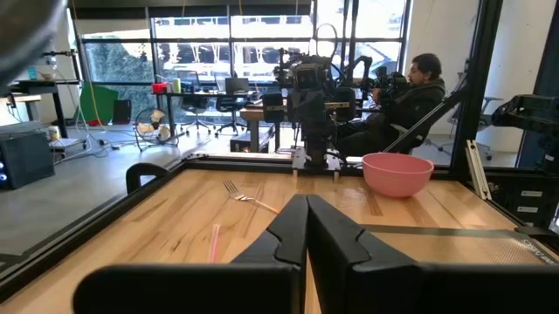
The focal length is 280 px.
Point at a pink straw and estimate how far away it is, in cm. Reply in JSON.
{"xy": [216, 226], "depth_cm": 50.4}
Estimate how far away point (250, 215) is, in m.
0.55
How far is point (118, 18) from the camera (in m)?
4.42
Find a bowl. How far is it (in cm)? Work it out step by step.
Pixel: (396, 173)
Opposite edges: (364, 172), (429, 178)
Apparent size = sqrt((429 - 364)^2 + (178 - 172)^2) = 65 px
Actual size: about 13.3 cm
Distance = focal length * actual size / apparent size = 280 * 13.3 / 65 = 57.3 cm
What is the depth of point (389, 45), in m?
3.78
